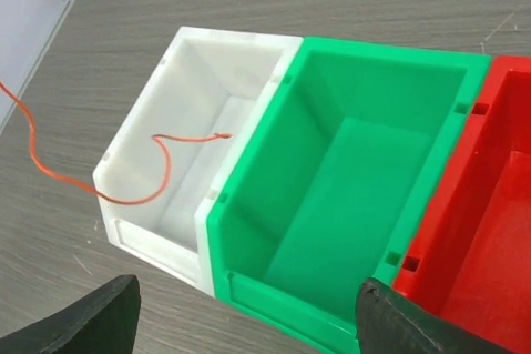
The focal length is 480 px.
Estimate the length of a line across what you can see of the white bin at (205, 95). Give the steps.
Physical size ≈ 18.5 cm
Opposite edges: (144, 260), (224, 31)
Size in the image = sqrt((224 - 144)^2 + (260 - 31)^2) = 243 px
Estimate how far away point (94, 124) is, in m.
0.52
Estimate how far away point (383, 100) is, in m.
0.33
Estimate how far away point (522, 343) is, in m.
0.26
